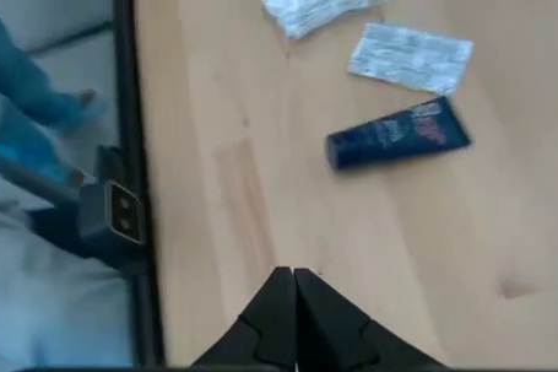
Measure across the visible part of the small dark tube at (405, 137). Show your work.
Actual size: about 10.4 cm
Opposite edges: (331, 163), (458, 120)
Size in pixels = sqrt((458 - 331)^2 + (163 - 120)^2) = 134 px
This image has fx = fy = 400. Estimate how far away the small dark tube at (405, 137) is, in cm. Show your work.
Distance = focal length * actual size / size in pixels = 400 * 10.4 / 134 = 31.0 cm
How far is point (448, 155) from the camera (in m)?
0.298
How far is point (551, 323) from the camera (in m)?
0.246
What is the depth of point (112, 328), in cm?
39.5
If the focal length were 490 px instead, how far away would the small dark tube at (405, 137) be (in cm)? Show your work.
Distance = focal length * actual size / size in pixels = 490 * 10.4 / 134 = 38.0 cm
